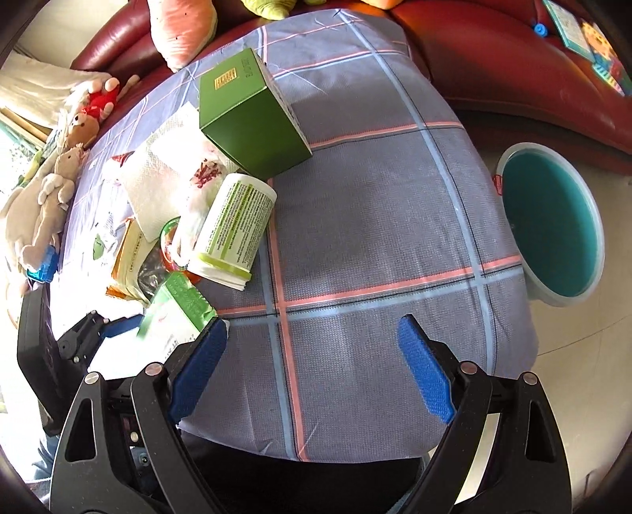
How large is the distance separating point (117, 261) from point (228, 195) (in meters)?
0.16

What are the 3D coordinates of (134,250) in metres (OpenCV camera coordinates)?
(-0.190, -0.005, 0.209)

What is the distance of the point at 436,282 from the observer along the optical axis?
0.17 metres

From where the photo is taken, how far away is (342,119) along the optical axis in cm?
22.9

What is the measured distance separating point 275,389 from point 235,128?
0.21m

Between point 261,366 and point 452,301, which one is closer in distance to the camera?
point 452,301

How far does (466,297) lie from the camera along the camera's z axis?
0.526ft

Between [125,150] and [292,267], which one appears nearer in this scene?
[292,267]

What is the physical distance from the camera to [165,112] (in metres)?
0.35

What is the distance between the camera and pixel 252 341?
19.9 centimetres

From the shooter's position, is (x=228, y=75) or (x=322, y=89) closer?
(x=228, y=75)

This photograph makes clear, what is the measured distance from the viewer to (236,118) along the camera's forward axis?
153 mm

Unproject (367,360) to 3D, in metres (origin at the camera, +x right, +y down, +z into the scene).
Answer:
(0.042, 0.081, 0.171)

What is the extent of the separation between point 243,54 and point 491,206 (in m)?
0.26

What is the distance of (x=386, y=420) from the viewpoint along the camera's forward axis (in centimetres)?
15.4

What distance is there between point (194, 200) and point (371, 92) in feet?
0.74

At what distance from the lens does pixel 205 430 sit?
0.19 m

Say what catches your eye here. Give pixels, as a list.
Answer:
- teal bin (553, 225)
- red sofa (514, 59)
